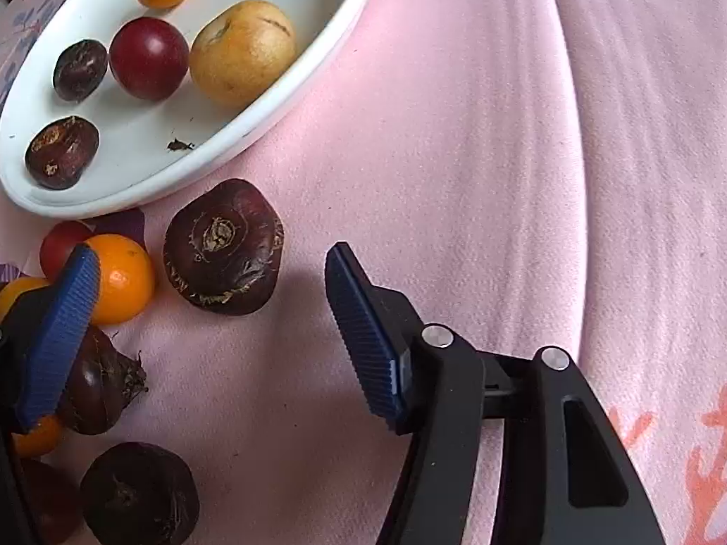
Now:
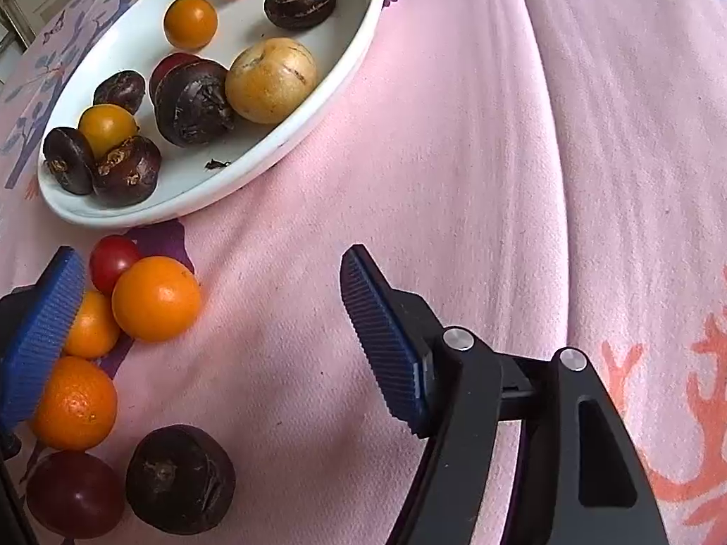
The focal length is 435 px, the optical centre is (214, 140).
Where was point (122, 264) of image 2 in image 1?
hidden
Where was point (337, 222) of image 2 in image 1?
[313, 224]
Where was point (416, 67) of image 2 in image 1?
[417, 40]
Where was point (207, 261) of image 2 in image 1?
hidden
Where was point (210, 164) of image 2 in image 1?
[173, 144]
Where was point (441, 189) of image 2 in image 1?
[439, 197]
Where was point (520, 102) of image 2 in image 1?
[541, 95]
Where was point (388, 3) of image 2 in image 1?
out of view
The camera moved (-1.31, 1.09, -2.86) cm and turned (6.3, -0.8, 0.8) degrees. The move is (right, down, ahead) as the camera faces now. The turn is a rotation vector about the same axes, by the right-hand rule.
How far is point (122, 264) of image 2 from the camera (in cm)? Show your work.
Match in image 1: hidden, so can't triangulate
Depth by eye ~ 19.4 cm
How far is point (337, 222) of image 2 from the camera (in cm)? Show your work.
Match in image 1: (313, 224)
Lens distortion: small
Corrected for the turn = (313, 224) rotated by (-6.3, 0.8, -0.8) degrees = (324, 274)
Shift in y = 274 - 222 = 52 px
Pixels from centre = 274 - 140 = 134 px
Depth = (focal length * move down - pixels from centre * move ahead) / shift = (435 * 1.09 - 134 * (-2.86)) / 52 = (474.15 - (-383.24)) / 52 = 857.39 / 52 = 16.5 cm
